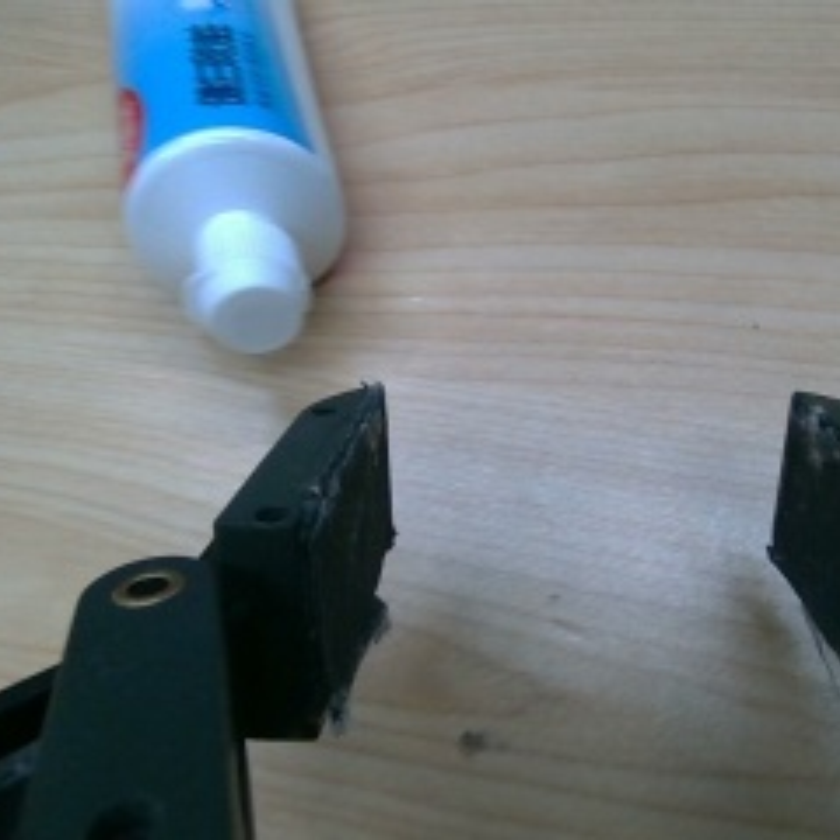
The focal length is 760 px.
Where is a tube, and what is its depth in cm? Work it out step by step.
Position in the image: (218, 141)
Endpoints: (128, 181), (334, 166)
Apparent size = √((334 − 128)² + (181 − 166)²) = 207 px
Actual size ≈ 3.4 cm
Depth = focal length × actual size / apparent size = 760 × 3.4 / 207 = 12.5 cm
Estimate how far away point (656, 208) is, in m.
0.16
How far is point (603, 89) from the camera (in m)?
0.18
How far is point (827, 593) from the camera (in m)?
0.09
